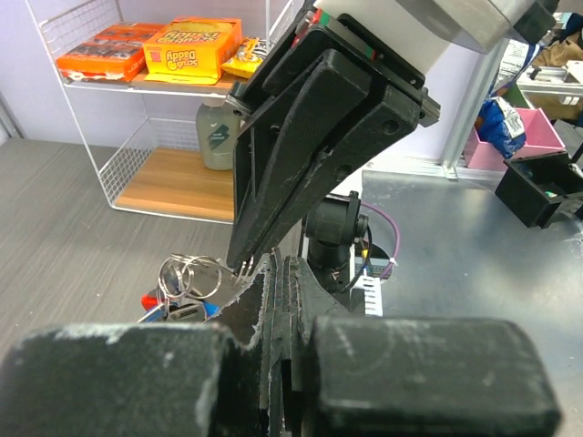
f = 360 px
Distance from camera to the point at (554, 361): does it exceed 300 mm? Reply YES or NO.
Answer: YES
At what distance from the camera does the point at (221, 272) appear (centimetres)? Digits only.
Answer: 18.8
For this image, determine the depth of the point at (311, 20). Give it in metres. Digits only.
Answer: 0.136
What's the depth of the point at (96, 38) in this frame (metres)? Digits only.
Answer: 0.518
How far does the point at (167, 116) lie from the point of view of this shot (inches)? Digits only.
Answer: 28.7
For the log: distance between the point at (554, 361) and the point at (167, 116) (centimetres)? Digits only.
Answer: 77.0
